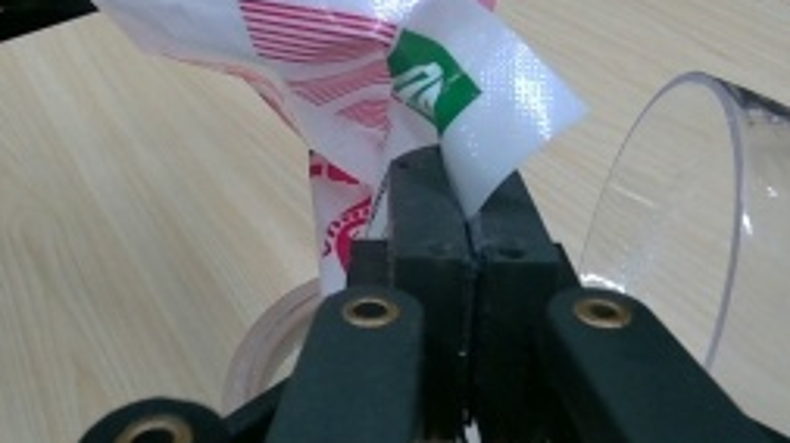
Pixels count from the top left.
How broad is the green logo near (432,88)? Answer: 1.4 cm
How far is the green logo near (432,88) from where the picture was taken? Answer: 10.4 cm
